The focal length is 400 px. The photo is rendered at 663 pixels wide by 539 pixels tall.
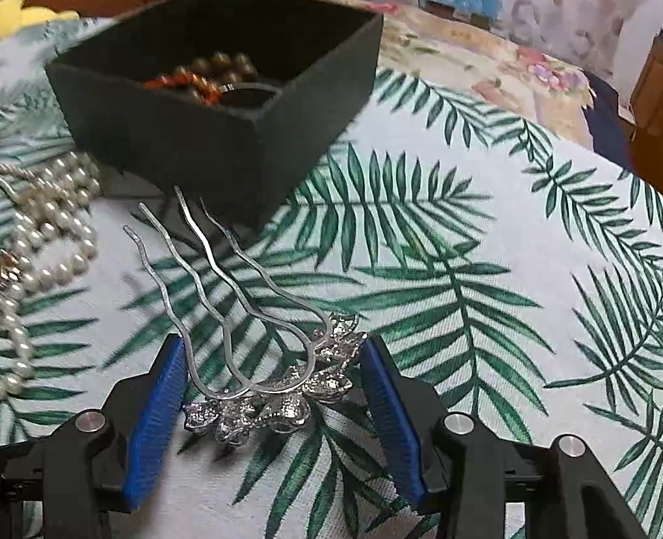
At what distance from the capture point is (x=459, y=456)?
0.073 meters

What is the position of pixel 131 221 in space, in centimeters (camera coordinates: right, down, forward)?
(-8.7, -2.0, 15.8)

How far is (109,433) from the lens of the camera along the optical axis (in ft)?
0.229

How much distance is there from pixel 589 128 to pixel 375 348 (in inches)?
41.83

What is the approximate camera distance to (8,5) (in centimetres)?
41.8

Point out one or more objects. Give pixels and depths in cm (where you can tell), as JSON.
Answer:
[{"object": "necklace", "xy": [42, 230]}, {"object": "palm-leaf cloth", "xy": [472, 263], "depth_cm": 16.4}, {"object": "black box", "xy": [211, 133], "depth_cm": 12.6}, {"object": "silver hair comb", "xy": [276, 403], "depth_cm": 11.5}]

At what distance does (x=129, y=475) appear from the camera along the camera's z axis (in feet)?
0.211

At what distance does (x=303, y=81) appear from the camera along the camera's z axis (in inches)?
5.18

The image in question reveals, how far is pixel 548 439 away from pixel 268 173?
14.3 centimetres

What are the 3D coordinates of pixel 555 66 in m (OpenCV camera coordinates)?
(0.748, -0.624, 1.020)

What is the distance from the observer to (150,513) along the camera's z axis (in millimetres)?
97

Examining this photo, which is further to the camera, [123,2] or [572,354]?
[123,2]

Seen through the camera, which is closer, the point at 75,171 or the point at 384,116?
the point at 75,171

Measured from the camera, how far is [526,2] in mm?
1396

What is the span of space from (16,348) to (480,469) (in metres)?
0.157

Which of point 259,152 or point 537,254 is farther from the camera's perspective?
point 537,254

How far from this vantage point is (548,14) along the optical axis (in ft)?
4.539
